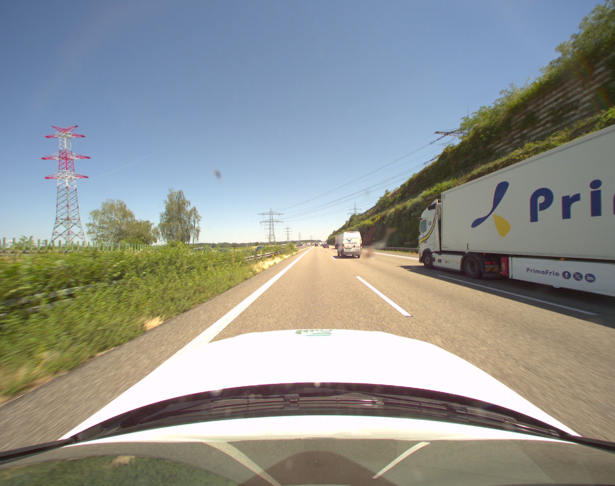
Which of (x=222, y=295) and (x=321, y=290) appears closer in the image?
(x=222, y=295)

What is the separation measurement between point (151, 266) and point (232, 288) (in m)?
2.47

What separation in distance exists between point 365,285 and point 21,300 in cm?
781

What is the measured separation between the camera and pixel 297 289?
25.2 ft

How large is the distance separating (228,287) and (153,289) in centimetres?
293

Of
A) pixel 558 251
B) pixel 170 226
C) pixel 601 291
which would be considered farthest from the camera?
pixel 170 226

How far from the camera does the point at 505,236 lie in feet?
25.5

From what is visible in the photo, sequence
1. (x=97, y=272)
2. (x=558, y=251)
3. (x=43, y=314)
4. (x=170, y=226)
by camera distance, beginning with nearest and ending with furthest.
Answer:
(x=43, y=314) < (x=97, y=272) < (x=558, y=251) < (x=170, y=226)

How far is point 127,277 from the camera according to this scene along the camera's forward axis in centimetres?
559

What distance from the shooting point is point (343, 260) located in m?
20.5

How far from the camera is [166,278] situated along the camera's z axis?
236 inches

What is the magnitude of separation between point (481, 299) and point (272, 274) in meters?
8.38

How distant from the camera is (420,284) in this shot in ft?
27.0

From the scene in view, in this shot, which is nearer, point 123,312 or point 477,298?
point 123,312

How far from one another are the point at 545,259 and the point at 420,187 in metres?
48.3

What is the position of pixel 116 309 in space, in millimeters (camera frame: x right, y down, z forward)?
(-3225, 1119, 3985)

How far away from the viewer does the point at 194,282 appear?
6.46 meters

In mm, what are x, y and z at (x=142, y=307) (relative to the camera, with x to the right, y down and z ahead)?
(-3314, 1269, 4725)

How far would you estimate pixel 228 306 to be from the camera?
5.67 m

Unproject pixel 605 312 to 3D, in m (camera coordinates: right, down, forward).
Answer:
(6.04, 1.40, 4.60)

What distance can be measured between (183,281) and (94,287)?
7.87 feet

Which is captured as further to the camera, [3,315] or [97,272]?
[97,272]

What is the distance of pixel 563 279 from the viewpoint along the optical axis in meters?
6.00
